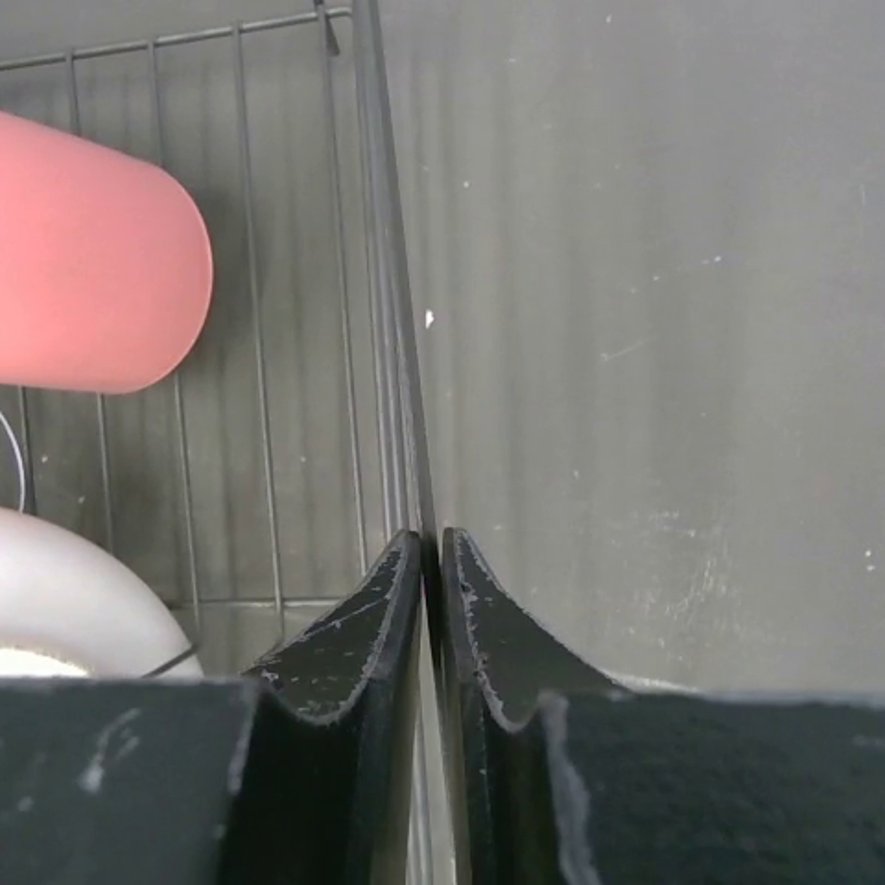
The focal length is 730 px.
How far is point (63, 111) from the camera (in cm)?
27.3
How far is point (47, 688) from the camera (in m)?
0.034
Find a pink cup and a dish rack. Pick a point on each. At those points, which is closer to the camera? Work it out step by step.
Pink cup: pixel (37, 257), depth ≈ 17.7 cm
Dish rack: pixel (251, 480), depth ≈ 26.9 cm
Compare the depths: 17.7 < 26.9
Closer: pink cup
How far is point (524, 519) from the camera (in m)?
0.265
